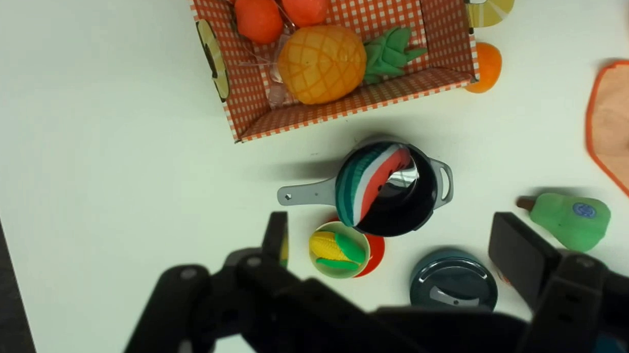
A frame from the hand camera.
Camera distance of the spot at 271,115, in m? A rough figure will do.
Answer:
0.46
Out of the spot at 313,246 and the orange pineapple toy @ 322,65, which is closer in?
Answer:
orange pineapple toy @ 322,65
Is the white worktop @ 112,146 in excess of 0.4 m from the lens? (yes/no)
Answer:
yes
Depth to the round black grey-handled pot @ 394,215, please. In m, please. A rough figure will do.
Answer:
0.45
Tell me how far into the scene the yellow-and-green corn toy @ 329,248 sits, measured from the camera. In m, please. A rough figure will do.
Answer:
0.48
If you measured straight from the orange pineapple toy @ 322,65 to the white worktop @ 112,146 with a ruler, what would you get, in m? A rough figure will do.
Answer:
0.33
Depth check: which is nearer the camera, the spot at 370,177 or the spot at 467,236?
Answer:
spot at 370,177
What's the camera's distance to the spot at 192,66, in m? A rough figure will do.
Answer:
0.49
